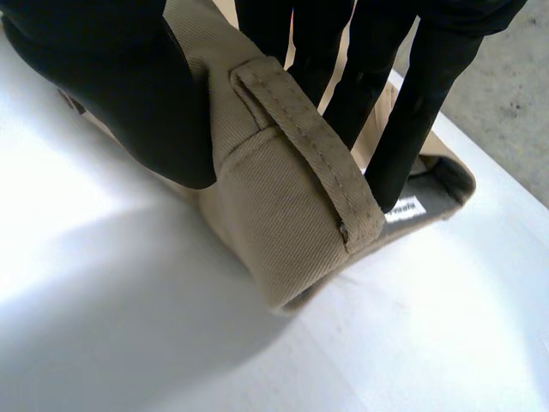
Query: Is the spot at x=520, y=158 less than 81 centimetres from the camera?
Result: Yes
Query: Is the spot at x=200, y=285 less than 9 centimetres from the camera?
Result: No
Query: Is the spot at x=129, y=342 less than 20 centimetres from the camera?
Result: Yes
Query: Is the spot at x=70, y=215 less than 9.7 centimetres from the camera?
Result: No
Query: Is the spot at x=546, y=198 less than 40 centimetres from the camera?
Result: No
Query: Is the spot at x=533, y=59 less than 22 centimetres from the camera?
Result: No
